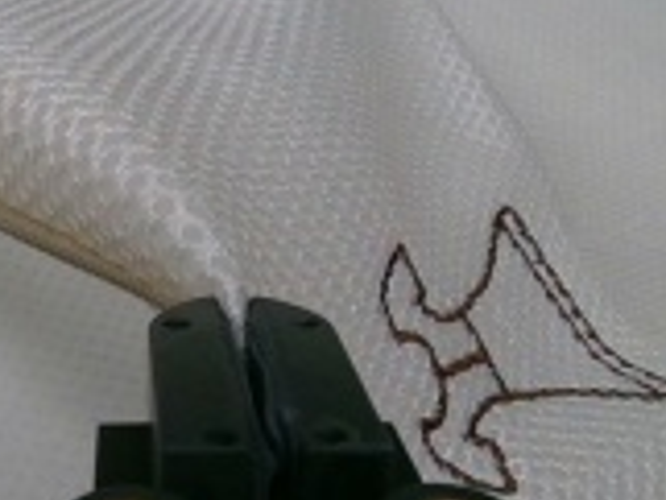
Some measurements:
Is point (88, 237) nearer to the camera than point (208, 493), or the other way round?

point (208, 493)

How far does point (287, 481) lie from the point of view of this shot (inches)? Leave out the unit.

3.1

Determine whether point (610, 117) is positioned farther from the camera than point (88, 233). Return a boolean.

true

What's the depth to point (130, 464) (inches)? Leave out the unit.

3.3

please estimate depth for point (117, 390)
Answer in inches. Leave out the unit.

6.2

